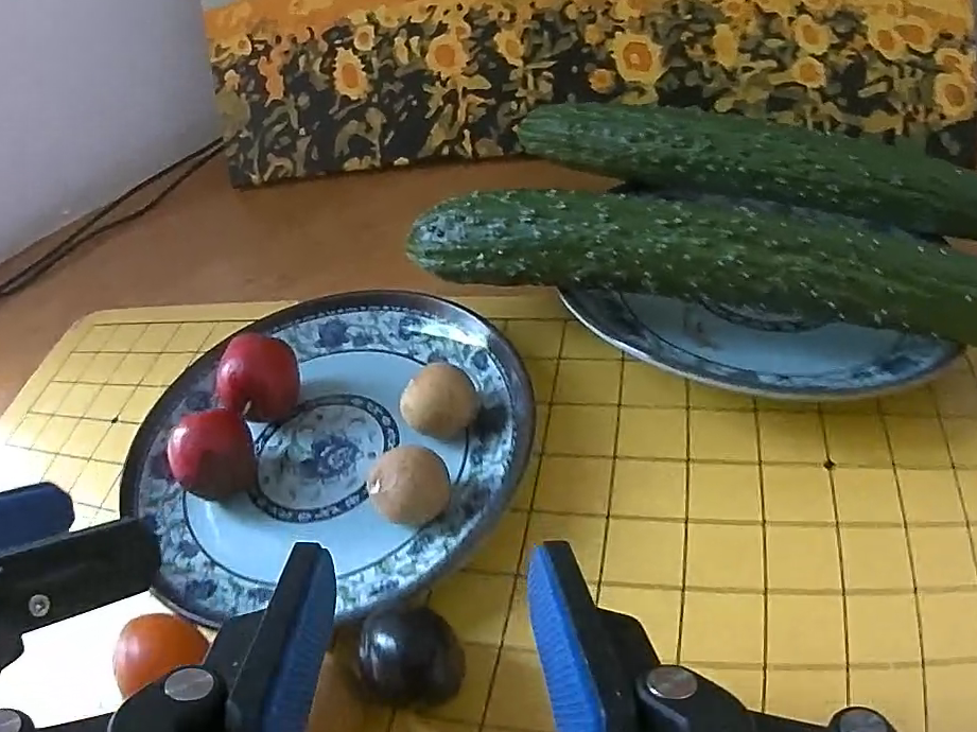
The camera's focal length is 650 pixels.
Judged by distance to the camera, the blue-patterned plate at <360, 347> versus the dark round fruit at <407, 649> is farther.
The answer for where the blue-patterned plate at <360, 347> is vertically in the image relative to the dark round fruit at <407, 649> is up.
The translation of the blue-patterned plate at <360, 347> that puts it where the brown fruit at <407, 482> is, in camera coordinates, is 0.022 m right, 0.042 m down and 0.077 m back.
